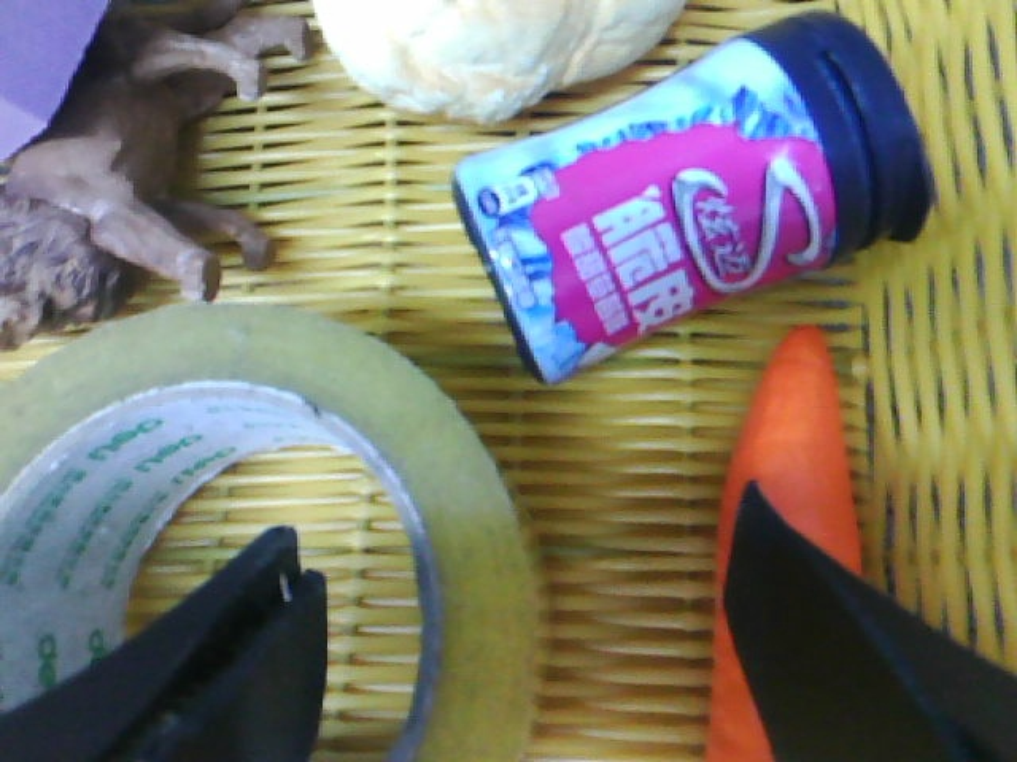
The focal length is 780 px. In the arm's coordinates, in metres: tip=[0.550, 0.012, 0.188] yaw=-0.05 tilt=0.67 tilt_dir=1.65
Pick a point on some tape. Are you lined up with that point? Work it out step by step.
Tape: at (471, 478)
Spot straight below the gripper: (528, 579)
Error right in the picture ≈ -0.009 m
Error up in the picture ≈ 0.016 m
Picture right, in the arm's axes = (cos(yaw), sin(yaw)) = (cos(-0.05), sin(-0.05)) = (0.999, -0.050)
Picture up, in the arm's axes = (-sin(yaw), cos(yaw)) = (0.050, 0.999)
Move = error right * picture right + error up * picture up = -0.009 * (0.999, -0.050) + 0.016 * (0.050, 0.999) = (-0.008, 0.016) m
Goal = tip + move = (0.550, 0.012) + (-0.008, 0.016) = (0.542, 0.028) m
Length of the move = sqrt((-0.008)^2 + 0.016^2) = 0.018 m
Lined up (within 0.02 m)? 0.018 < 0.02, so yes
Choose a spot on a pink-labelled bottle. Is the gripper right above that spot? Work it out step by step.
Pink-labelled bottle: at (685, 205)
Spot straight below the gripper: (528, 579)
Error right in the picture ≈ 0.030 m
Error up in the picture ≈ 0.066 m
Picture right, in the arm's axes = (cos(yaw), sin(yaw)) = (cos(-0.05), sin(-0.05)) = (0.999, -0.050)
Picture up, in the arm's axes = (-sin(yaw), cos(yaw)) = (0.050, 0.999)
Move = error right * picture right + error up * picture up = 0.030 * (0.999, -0.050) + 0.066 * (0.050, 0.999) = (0.033, 0.064) m
Goal = tip + move = (0.550, 0.012) + (0.033, 0.064) = (0.583, 0.076) m
Length of the move = sqrt(0.033^2 + 0.064^2) = 0.072 m
Lined up (within 0.02 m)? 0.072 >= 0.02, so no
